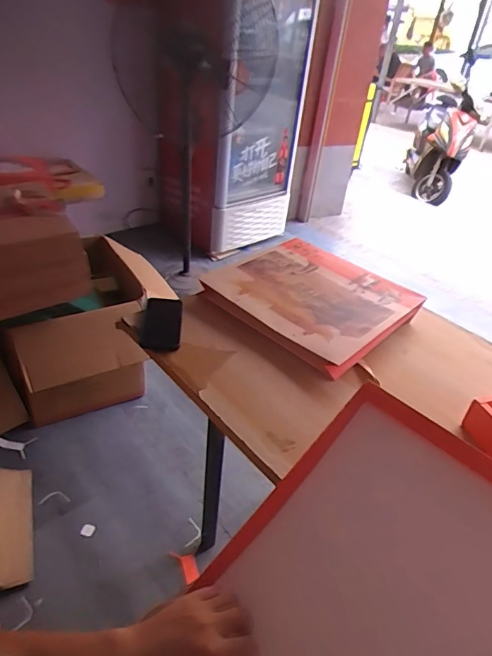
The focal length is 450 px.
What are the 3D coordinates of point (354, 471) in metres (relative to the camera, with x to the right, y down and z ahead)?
(0.147, 0.194, 0.610)

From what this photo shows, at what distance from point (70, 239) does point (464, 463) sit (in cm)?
103.5

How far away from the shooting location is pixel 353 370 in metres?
0.869

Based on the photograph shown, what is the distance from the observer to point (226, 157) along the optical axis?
2.342 metres

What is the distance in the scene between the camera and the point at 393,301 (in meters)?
1.024

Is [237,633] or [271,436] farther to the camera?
[271,436]

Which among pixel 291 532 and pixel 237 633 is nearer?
pixel 237 633

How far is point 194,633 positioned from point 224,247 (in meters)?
2.539

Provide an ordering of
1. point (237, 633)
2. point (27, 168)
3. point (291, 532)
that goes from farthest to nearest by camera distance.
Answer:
point (27, 168) → point (291, 532) → point (237, 633)

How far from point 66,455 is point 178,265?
1.362m

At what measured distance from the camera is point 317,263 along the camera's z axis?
1150 mm

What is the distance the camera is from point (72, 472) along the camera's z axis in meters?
1.506

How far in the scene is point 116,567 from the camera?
1.273 meters

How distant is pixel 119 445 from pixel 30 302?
2.057 feet

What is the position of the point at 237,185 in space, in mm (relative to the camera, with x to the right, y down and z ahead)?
(-50, -868, 2741)

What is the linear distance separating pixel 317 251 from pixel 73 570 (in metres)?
1.102

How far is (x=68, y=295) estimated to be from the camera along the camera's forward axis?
4.250 feet

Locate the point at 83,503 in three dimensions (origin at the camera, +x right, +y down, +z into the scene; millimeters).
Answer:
(-515, 558, 1428)

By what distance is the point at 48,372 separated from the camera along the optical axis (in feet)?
4.545

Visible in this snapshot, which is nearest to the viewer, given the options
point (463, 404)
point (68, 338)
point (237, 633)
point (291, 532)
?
point (237, 633)

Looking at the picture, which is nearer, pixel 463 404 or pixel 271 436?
pixel 271 436

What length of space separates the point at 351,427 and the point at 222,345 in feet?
1.117

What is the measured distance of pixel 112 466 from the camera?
154.7 centimetres
